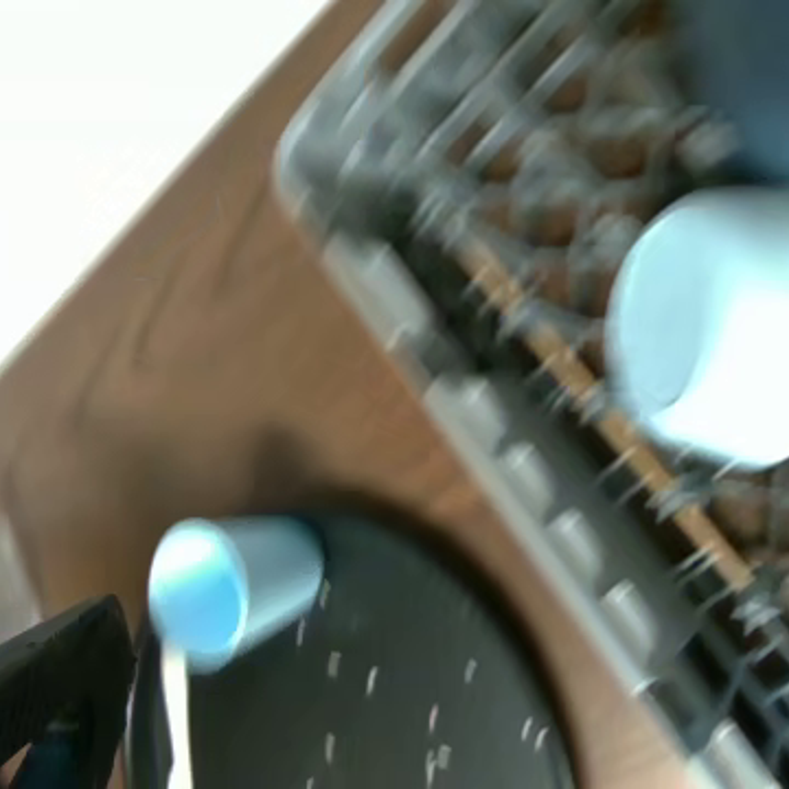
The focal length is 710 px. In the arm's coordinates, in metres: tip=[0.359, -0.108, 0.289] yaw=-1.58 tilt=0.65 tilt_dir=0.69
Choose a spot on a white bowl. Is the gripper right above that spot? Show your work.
White bowl: at (746, 292)
Going straight down, the gripper lands at: (748, 491)
Error right in the picture ≈ 0.012 m
Error up in the picture ≈ 0.078 m
Picture right, in the arm's axes = (cos(yaw), sin(yaw)) = (cos(-1.58), sin(-1.58)) = (-0.009, -1.000)
Picture up, in the arm's axes = (-sin(yaw), cos(yaw)) = (1.000, -0.009)
Move = error right × picture right + error up × picture up = 0.012 × (-0.009, -1.000) + 0.078 × (1.000, -0.009) = (0.078, -0.013) m
Target = tip + move = (0.359, -0.108) + (0.078, -0.013) = (0.437, -0.121) m
Distance to move = √(0.078² + (-0.013)²) = 0.079 m
Lined up (within 0.02 m)? 0.079 ≥ 0.02, so no
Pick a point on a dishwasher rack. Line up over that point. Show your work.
Dishwasher rack: at (496, 139)
Going straight down, the gripper lands at: (748, 491)
Error right in the picture ≈ -0.137 m
Error up in the picture ≈ 0.200 m
Picture right, in the arm's axes = (cos(yaw), sin(yaw)) = (cos(-1.58), sin(-1.58)) = (-0.009, -1.000)
Picture up, in the arm's axes = (-sin(yaw), cos(yaw)) = (1.000, -0.009)
Move = error right × picture right + error up × picture up = -0.137 × (-0.009, -1.000) + 0.200 × (1.000, -0.009) = (0.201, 0.135) m
Target = tip + move = (0.359, -0.108) + (0.201, 0.135) = (0.560, 0.027) m
Distance to move = √(0.201² + 0.135²) = 0.242 m
Lined up before moving (within 0.02 m)? 0.242 ≥ 0.02, so no
